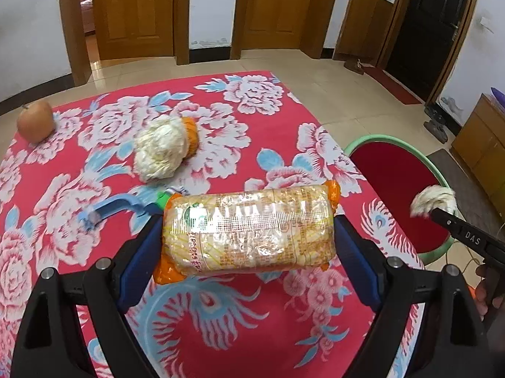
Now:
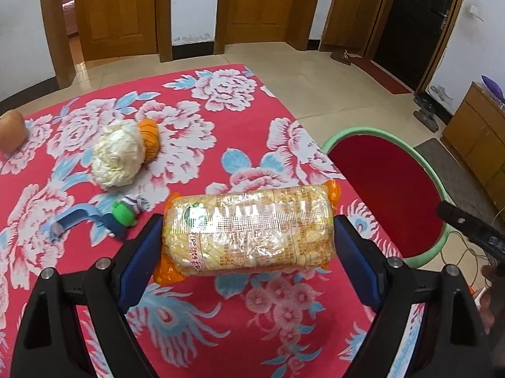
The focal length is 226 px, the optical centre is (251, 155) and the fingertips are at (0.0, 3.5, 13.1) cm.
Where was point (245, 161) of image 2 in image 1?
[279, 161]
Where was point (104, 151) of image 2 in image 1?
[150, 144]
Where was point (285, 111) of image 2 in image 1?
[311, 117]
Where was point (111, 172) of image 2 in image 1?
[156, 164]
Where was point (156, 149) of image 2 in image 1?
[195, 146]
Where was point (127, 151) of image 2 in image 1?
[175, 145]
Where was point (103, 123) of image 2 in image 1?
[137, 119]
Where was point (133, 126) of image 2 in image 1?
[180, 122]
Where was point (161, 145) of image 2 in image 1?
[200, 142]
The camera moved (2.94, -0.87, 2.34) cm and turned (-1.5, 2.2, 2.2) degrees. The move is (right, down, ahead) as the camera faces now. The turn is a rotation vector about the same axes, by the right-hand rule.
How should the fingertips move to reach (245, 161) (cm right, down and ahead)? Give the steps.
Match in image 1: (279, 161)
Lens distortion: small
With the camera's turn undone = (279, 161) rotated by (1.5, -2.2, -2.2) degrees = (270, 154)
Parallax in x = 270 - 245 = 25 px
Pixels from centre = 270 - 251 = 19 px
Depth = (focal length · move right - pixels from centre · move ahead) / parallax = (226 · 2.94 - 19 · 2.34) / 25 = (664.44 - 44.46) / 25 = 619.98 / 25 = 24.8 cm
Right of the camera = (x - centre x) · depth / focal length = (245 - 251) · 24.8 / 226 = -0.7 cm
Down from the camera = (y - centre y) · depth / focal length = (161 - 155) · 24.8 / 226 = 0.7 cm
Offset = (right, down, depth) - fingertips = (-0.7, 0.7, 24.8) - (0.0, 3.5, 13.1) = (-0.7, -2.8, 11.7) cm
Would closing now pinch that exact spot? no
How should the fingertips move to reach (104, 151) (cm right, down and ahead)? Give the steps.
Match in image 1: (150, 144)
Lens distortion: too large to triangulate
Depth by eye ≈ 17.6 cm
Right of the camera ≈ -13.6 cm
Down from the camera ≈ -0.4 cm
Offset = (right, down, depth) - fingertips = (-13.6, -0.4, 17.6) - (0.0, 3.5, 13.1) = (-13.6, -3.9, 4.5) cm
Would closing now pinch that exact spot? no
